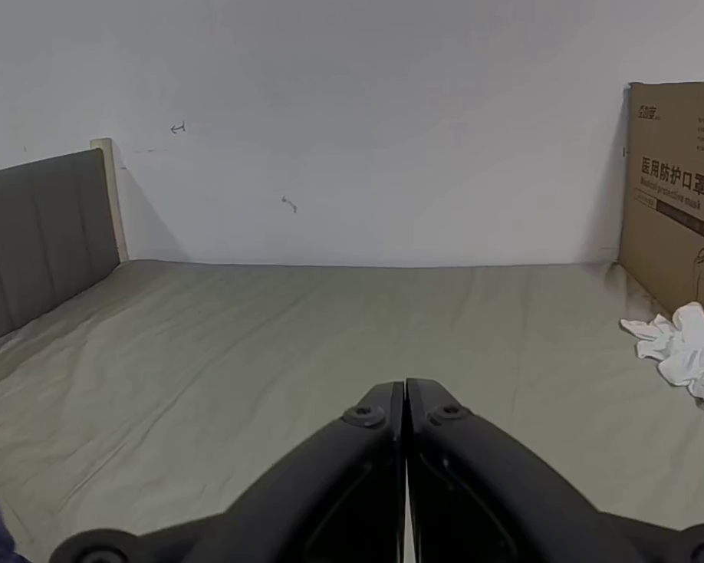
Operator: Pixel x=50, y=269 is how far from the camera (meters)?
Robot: 0.985
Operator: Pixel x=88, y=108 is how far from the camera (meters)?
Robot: 1.184
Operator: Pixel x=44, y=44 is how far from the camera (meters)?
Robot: 1.127
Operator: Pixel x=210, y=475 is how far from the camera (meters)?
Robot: 0.519
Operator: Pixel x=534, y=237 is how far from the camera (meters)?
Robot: 1.094
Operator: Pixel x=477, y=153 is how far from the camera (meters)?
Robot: 1.035
